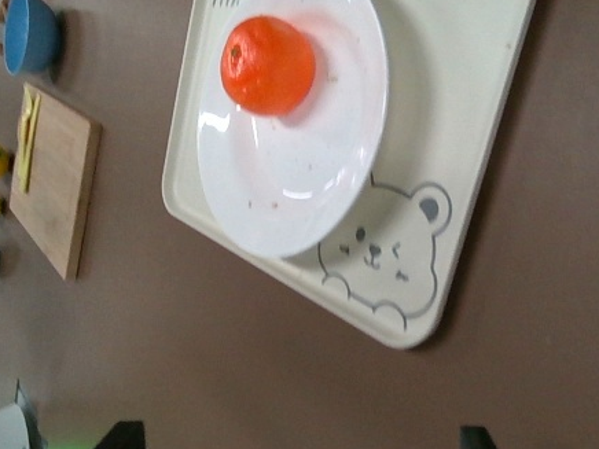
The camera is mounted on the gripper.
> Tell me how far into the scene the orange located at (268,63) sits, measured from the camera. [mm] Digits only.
389
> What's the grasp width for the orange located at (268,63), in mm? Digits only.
72
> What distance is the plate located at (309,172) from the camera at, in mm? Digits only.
431
